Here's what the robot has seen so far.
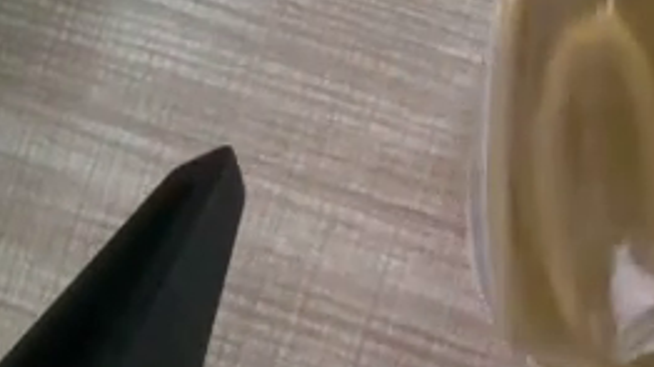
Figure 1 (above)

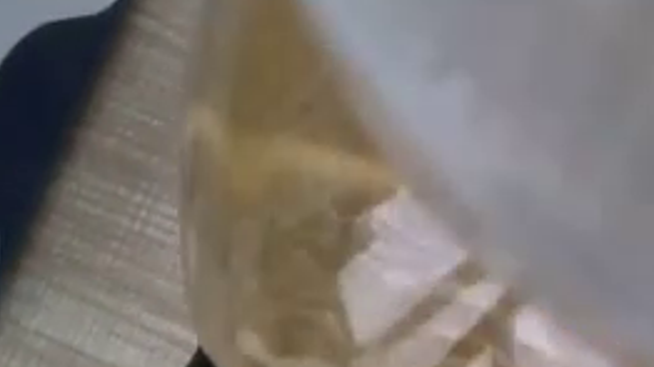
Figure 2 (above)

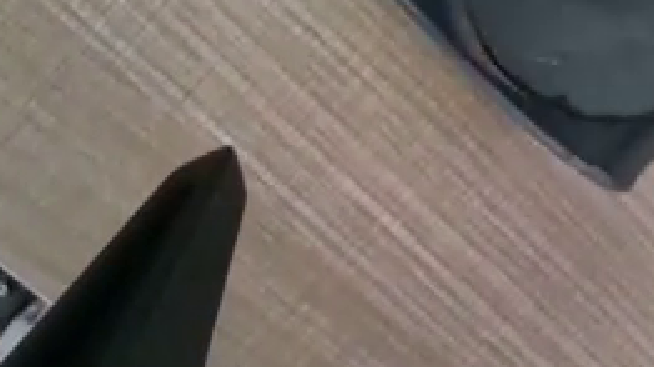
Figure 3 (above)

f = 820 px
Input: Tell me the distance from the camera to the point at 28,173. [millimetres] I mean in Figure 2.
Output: Around 192 mm
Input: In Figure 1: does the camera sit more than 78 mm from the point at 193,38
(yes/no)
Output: Yes
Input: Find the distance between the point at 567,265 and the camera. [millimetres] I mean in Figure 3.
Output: Around 227 mm
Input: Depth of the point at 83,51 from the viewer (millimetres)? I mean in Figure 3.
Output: Around 221 mm
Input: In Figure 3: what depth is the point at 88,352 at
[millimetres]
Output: Around 93 mm
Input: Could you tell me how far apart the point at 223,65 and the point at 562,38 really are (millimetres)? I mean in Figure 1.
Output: Around 77 mm
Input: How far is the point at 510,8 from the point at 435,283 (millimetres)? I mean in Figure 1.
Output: Around 65 mm
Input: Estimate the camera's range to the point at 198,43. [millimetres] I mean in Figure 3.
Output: Around 219 mm
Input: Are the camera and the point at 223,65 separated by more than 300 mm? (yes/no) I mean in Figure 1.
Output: No
